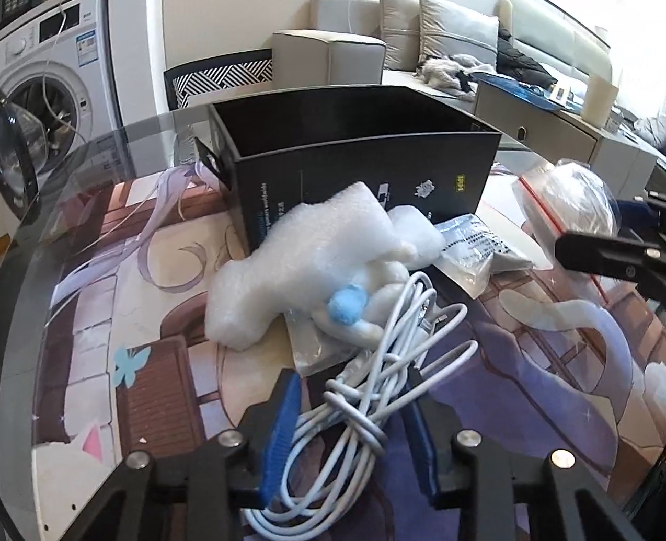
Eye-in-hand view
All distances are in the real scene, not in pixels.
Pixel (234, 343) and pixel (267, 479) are 79 mm apart.
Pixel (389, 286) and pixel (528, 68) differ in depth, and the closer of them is pixel (389, 286).
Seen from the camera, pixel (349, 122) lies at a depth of 261 mm.
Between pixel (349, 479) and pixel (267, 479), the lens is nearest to pixel (267, 479).
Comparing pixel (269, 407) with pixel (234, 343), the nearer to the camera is pixel (269, 407).
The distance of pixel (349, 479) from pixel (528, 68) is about 1897 mm.
